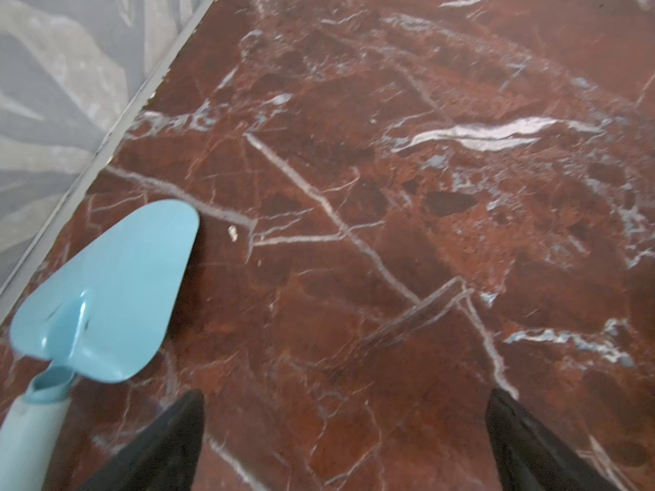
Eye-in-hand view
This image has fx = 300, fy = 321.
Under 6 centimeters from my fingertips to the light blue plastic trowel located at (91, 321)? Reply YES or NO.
NO
